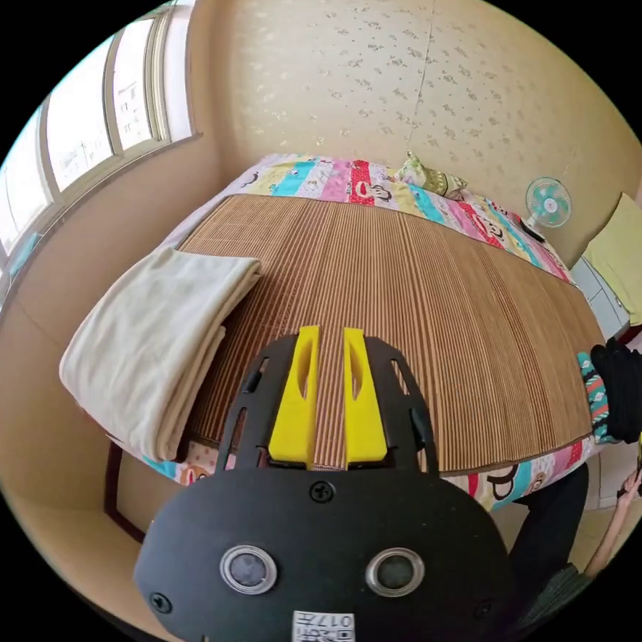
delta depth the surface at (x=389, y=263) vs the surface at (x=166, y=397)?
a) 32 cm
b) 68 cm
a)
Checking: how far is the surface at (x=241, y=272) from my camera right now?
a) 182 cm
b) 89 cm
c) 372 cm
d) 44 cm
d)
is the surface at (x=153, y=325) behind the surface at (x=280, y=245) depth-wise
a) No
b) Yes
a)
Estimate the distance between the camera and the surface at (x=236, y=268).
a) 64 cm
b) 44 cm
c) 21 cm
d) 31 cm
b)
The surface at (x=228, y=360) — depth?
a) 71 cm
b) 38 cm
b)
